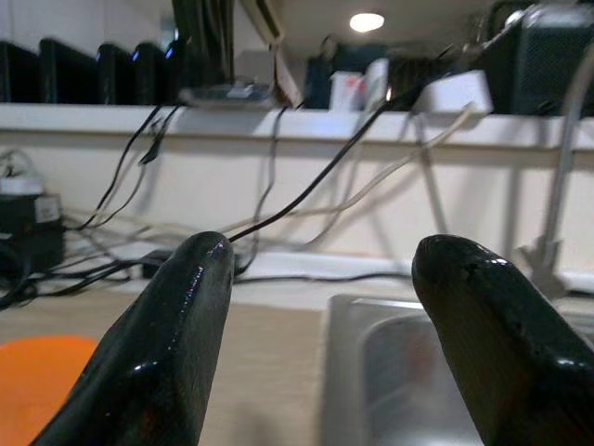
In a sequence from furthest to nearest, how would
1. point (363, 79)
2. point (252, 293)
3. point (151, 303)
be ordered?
point (363, 79) > point (252, 293) > point (151, 303)

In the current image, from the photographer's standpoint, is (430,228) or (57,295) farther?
(430,228)

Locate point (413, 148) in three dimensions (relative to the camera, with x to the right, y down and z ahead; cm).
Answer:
(16.0, -9.6, 51.1)

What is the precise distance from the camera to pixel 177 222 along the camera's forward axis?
0.568m

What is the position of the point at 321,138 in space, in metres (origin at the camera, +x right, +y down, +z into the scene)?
(0.033, -0.108, 0.510)

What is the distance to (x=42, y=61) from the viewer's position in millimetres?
600

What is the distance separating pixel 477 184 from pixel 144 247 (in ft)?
1.615

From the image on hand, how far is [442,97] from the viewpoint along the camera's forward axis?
1.491 ft

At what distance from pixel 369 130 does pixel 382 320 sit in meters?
0.241

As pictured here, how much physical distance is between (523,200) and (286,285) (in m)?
0.347

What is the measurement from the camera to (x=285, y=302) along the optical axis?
0.451m

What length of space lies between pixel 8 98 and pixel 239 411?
654 mm

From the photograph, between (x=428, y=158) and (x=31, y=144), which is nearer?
(x=428, y=158)

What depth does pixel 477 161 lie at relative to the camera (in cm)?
51.0

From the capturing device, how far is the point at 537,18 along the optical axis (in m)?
0.545

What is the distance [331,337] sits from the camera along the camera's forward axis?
363 mm

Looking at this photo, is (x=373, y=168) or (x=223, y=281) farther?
(x=373, y=168)

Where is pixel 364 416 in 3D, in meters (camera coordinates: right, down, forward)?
(0.046, 0.136, 0.252)

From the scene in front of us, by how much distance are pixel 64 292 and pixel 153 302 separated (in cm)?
44.8

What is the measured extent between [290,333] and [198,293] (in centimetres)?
31.9

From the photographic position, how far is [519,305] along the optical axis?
65 mm

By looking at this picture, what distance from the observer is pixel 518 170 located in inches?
19.87

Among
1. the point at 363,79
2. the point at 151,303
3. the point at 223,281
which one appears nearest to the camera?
the point at 151,303
